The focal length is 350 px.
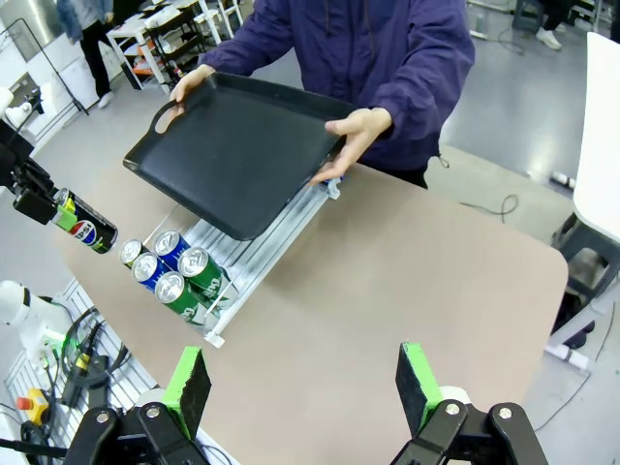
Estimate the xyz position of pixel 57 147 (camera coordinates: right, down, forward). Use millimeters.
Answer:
(-2714, -1007, 2979)

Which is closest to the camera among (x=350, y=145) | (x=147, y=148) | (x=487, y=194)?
(x=350, y=145)

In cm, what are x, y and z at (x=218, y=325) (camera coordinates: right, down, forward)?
(-16.2, 14.6, 58.9)

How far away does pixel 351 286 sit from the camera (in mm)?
590

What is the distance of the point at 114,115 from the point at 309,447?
348.8 centimetres

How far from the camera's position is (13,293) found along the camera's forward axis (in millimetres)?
650

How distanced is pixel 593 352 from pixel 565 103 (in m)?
1.78

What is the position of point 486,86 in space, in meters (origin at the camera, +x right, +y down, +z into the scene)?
(1.260, -1.111, 2.134)

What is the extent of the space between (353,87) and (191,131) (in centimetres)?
34.8

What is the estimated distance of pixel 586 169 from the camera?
62.1cm

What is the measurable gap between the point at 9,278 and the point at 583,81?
5033 mm

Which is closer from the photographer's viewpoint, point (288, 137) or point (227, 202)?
point (227, 202)

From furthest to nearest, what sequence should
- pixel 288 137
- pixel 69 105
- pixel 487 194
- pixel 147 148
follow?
pixel 69 105 > pixel 487 194 > pixel 147 148 > pixel 288 137

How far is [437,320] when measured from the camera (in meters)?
0.53

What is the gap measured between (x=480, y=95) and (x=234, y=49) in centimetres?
202.0

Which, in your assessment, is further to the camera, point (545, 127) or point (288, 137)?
point (545, 127)

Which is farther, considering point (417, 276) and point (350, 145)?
point (417, 276)

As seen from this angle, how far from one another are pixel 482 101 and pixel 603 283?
4.923ft

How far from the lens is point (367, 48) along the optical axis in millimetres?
620

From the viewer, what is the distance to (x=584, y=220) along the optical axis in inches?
22.35

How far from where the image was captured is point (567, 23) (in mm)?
2600

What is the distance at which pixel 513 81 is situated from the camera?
2123 mm

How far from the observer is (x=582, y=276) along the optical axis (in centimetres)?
132.3
